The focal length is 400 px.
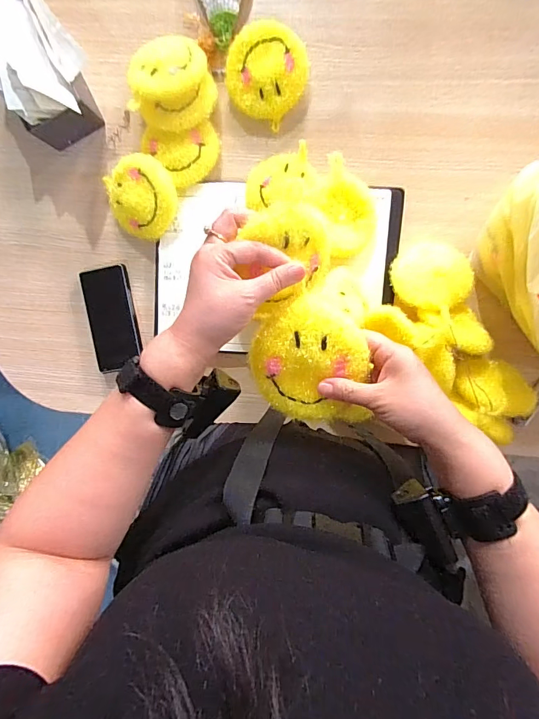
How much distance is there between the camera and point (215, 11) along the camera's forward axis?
0.561 m

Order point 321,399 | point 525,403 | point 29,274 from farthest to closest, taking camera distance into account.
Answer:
point 29,274
point 525,403
point 321,399

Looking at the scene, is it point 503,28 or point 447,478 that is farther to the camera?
point 503,28

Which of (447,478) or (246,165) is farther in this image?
(246,165)

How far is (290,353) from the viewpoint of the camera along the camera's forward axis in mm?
354

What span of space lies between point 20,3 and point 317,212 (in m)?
0.541

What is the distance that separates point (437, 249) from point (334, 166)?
18.3 cm

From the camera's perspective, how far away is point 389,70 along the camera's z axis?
57.2 cm

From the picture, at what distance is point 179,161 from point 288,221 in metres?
0.322

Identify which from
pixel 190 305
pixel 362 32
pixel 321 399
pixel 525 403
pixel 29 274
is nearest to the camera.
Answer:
pixel 190 305

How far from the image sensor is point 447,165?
1.914 feet

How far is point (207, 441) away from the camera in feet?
1.696

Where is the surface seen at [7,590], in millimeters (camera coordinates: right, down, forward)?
(-180, 159, 273)

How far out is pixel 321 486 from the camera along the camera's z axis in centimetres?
36.4

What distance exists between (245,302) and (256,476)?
15.6 cm

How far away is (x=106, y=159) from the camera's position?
61.6 centimetres

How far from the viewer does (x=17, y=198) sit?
631 millimetres

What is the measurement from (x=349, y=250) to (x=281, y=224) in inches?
10.19

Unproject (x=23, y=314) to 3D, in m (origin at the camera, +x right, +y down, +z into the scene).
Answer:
(-0.408, -0.074, 0.659)

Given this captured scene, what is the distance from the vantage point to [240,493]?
1.131 ft

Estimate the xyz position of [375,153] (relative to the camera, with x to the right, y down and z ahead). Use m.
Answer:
(0.155, -0.300, 0.580)

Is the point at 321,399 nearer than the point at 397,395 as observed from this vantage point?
No

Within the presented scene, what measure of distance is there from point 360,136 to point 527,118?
236 mm
